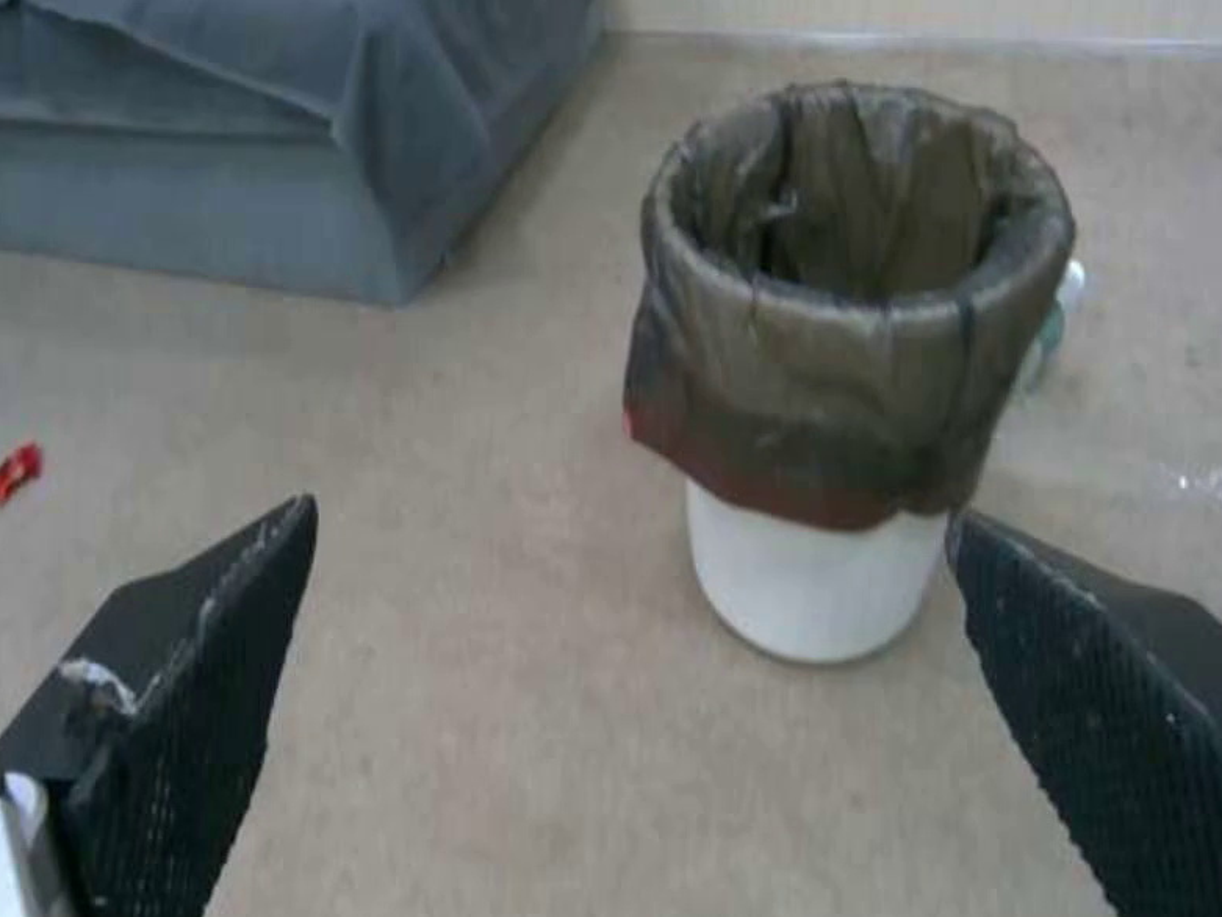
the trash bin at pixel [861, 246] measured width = 224 mm
